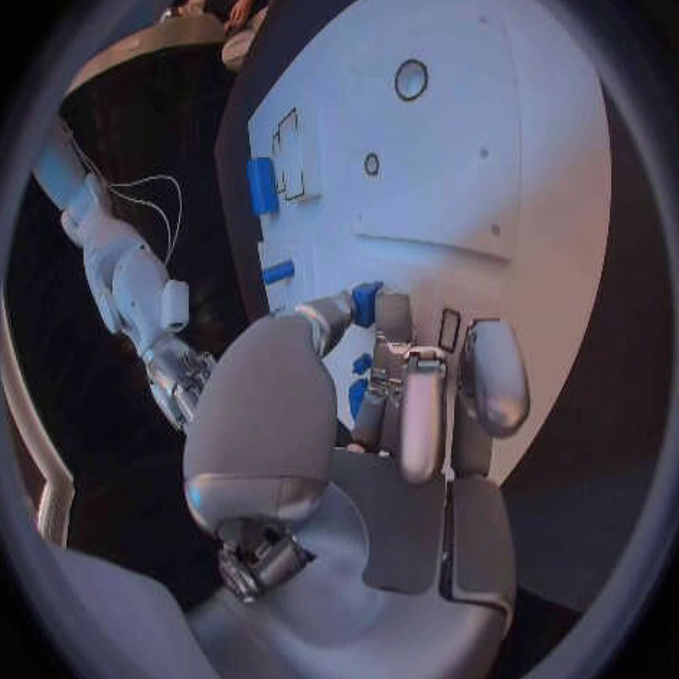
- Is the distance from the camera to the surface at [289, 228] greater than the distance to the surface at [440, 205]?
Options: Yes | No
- Yes
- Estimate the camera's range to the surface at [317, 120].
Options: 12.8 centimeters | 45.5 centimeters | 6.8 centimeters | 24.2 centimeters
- 12.8 centimeters
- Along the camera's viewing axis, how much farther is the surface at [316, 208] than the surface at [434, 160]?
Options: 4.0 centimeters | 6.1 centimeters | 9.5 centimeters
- 9.5 centimeters
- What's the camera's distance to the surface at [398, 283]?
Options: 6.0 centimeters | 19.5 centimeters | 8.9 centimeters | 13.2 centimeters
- 13.2 centimeters
